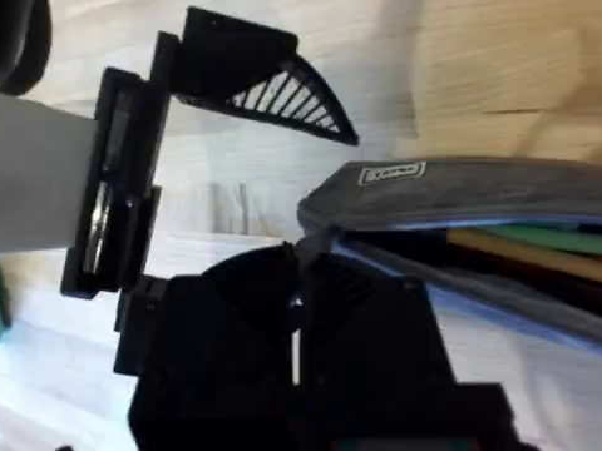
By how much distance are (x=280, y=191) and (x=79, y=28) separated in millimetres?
316

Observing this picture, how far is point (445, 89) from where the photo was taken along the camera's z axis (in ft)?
1.03

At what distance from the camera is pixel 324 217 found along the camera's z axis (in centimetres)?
23.3

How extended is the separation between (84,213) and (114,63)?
0.34 metres

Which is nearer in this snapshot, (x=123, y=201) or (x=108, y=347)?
(x=123, y=201)

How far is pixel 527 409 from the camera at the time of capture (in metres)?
0.31

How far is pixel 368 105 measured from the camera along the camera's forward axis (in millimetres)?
345

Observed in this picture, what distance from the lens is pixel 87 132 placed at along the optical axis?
191mm

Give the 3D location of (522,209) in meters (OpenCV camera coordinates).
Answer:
(0.101, -0.007, 0.212)

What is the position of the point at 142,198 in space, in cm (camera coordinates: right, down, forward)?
(-7.2, -1.2, 20.5)

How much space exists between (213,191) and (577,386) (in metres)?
0.32

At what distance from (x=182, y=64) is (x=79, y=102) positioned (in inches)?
14.52

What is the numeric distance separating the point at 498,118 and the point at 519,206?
11.0 cm

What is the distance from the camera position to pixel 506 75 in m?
0.30

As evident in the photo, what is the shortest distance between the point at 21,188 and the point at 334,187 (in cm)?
15.3

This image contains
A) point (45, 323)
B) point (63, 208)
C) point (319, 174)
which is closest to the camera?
point (63, 208)

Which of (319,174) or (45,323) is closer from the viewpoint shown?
(319,174)

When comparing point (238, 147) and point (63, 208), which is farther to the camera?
point (238, 147)

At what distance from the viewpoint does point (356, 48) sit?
34.5cm

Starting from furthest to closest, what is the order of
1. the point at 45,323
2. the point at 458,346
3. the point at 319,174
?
the point at 45,323 → the point at 319,174 → the point at 458,346

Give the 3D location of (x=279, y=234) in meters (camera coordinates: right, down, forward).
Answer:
(-0.019, 0.008, 0.395)

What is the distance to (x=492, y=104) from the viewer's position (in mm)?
302

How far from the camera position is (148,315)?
221 millimetres
